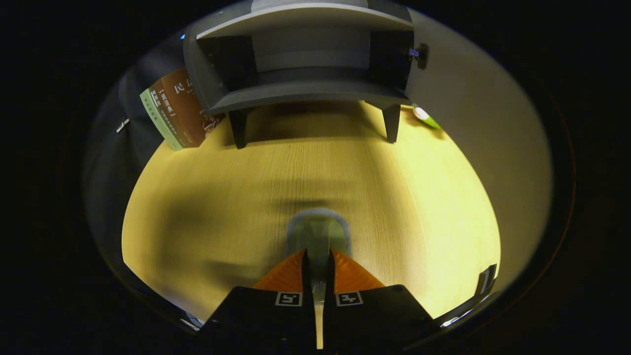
| sensor-to-surface at 436,246 distance | 7 inches |
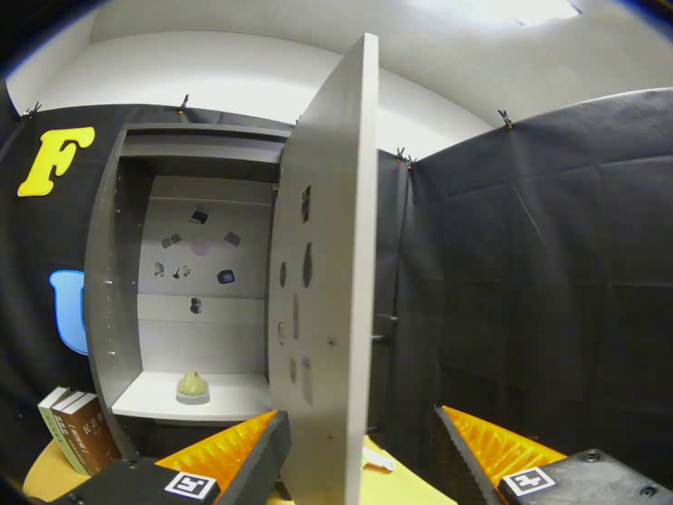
| sensor-to-surface at 250,129 distance | 22 inches |
